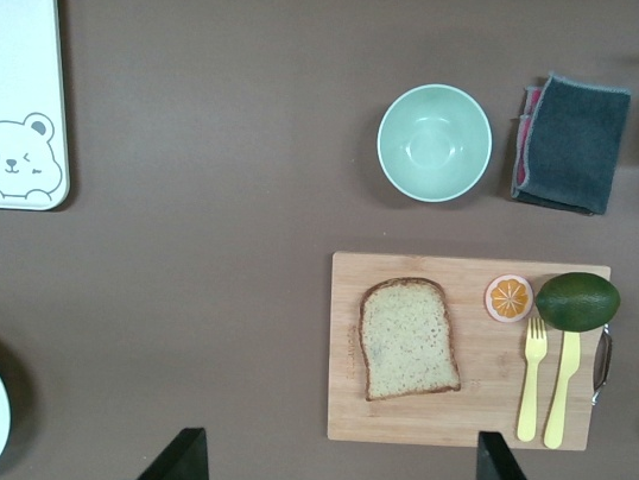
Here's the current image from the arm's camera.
Q1. The bread slice, relative to the gripper: left side or right side?
A1. right

Q2. The blue bowl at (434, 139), left of the hand or right of it?
A2. right

Q3. How far apart sideways are the gripper tips and the cutting board at (447, 418), and in what direction? Roughly is fine. Spell it out.
A3. ten centimetres to the right

